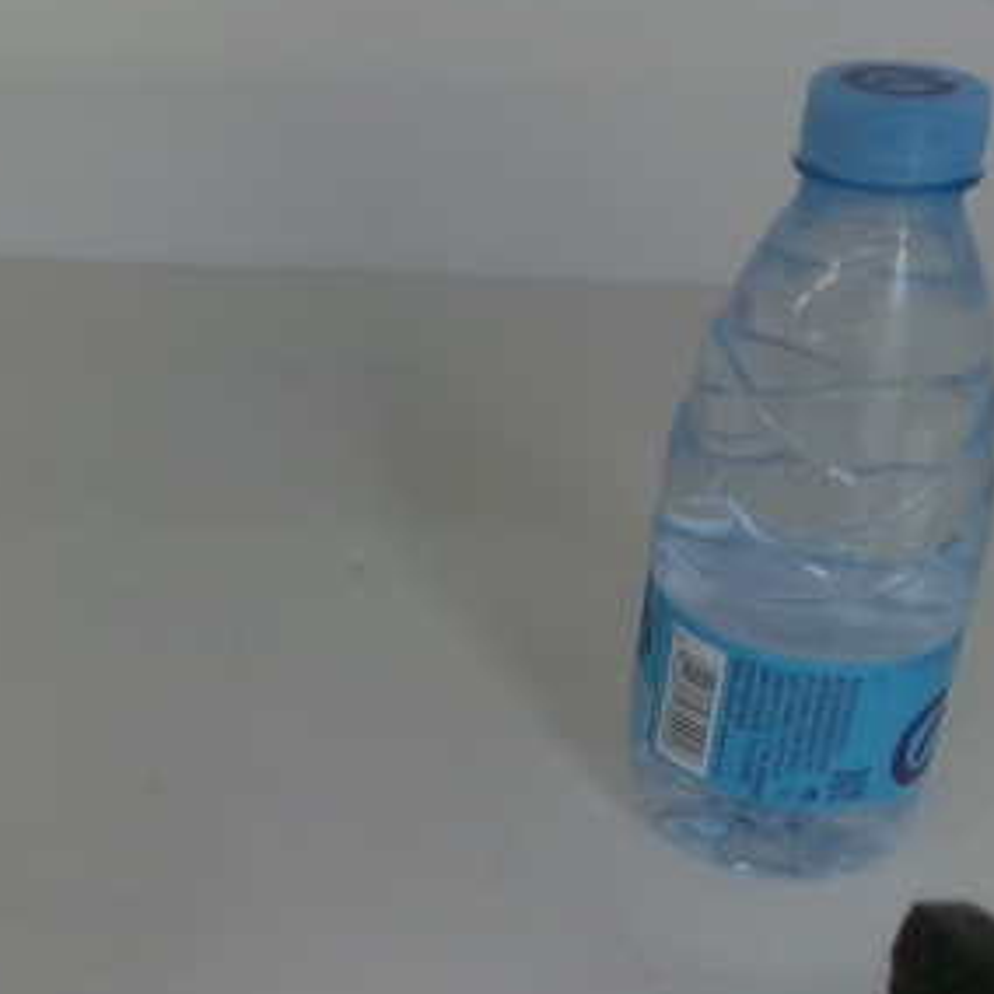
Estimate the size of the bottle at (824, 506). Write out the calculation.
Actual size ≈ 16.3 cm
Endpoints: (761, 869), (902, 66)
Size in the image = sqrt((902 - 761)^2 + (869 - 66)^2) = 815 px
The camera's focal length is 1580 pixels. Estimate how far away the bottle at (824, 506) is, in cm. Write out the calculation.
Distance = focal length * actual size / size in the image = 1580 * 16.3 / 815 = 31.6 cm
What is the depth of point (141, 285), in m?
0.618
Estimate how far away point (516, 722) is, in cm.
39.0
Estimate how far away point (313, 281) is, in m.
0.626
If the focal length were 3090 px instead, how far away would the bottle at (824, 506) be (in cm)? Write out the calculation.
Distance = focal length * actual size / size in the image = 3090 * 16.3 / 815 = 61.8 cm
